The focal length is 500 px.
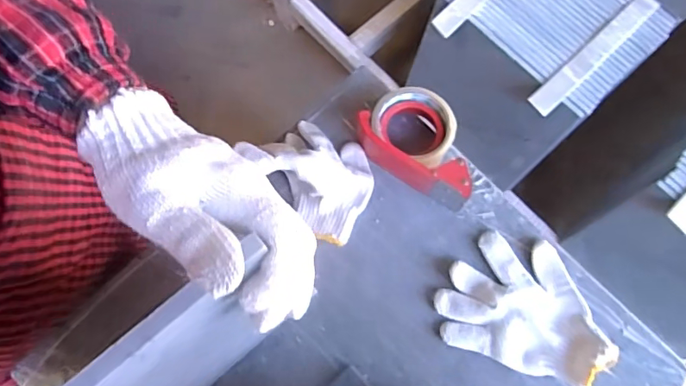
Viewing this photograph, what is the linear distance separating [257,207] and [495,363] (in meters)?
0.367

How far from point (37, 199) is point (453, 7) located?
636 mm

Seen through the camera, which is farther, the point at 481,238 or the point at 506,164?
the point at 506,164

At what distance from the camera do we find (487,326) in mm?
506

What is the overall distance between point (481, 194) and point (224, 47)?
987 mm

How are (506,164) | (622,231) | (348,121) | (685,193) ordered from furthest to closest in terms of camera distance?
(506,164) > (622,231) > (685,193) > (348,121)

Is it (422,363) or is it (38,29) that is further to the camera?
(422,363)

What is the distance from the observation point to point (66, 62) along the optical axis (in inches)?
10.07

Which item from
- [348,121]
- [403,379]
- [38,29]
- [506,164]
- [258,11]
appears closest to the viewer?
[38,29]

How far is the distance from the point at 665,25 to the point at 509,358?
24.36 inches

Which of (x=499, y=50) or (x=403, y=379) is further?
(x=499, y=50)

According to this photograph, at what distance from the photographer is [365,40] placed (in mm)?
1119

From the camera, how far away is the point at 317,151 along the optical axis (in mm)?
527

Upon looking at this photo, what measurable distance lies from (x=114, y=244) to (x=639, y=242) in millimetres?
775

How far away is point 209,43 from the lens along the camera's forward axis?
4.367 ft

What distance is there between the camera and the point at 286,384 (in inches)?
19.95

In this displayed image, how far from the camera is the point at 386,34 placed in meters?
1.132

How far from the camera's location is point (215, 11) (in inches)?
52.61

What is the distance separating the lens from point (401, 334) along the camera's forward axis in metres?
0.519

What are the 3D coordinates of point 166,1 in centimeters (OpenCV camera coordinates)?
(-47.9, -52.1, 135.6)

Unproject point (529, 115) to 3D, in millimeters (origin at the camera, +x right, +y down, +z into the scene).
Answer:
(310, -129, 808)

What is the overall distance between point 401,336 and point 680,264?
528 millimetres

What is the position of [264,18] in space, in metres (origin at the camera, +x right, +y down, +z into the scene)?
(-0.205, -0.459, 1.302)
